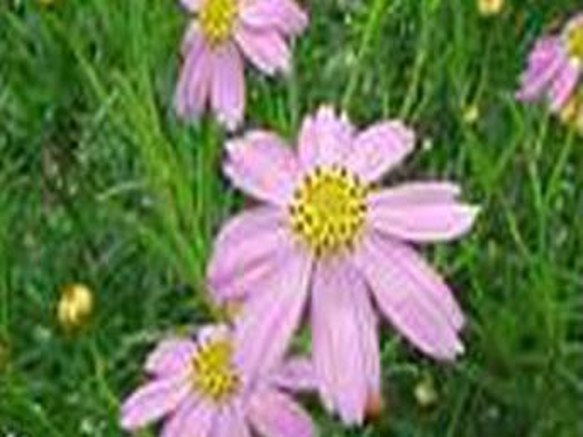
Query: What distance is the pink petal at pixel (344, 341) from the camera at? Roughly is fine. Spell it out.
Result: twenty-eight centimetres
Query: depth of the daisy-like flower at pixel (338, 253)
Roughly is fine. Spell it out.
Result: twenty-nine centimetres
Query: please estimate depth for the flower petal at pixel (410, 295)
Roughly is fine. Spell it out.
Result: twenty-eight centimetres
Query: Distance from the pink petal at pixel (344, 341) to the daisy-like flower at pixel (338, 253)? Roughly is fine. Spell it out.
Result: one centimetre
